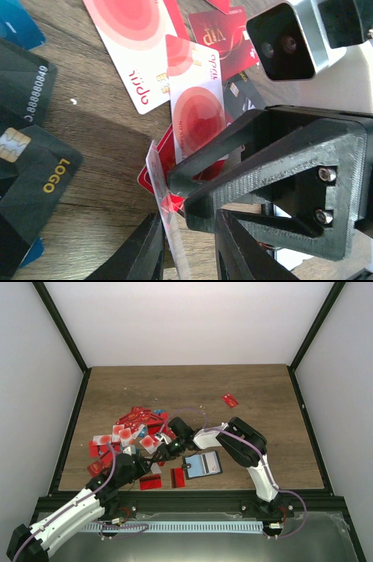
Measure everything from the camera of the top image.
**How far forward must the end effector still travel before its fingertips draw level with the black LOGO card near <41, 169>? Measure in millimetres.**
7 mm

**distance left right from fingers to the black LOGO card near <41, 169>?
1) 61 mm left 2) 61 mm right**
1) 61 mm left

**How far up or down in the gripper frame must the TCP shift to be aligned with the black LOGO card near <41, 169>?
1) 23 mm down 2) 23 mm up**
2) 23 mm up

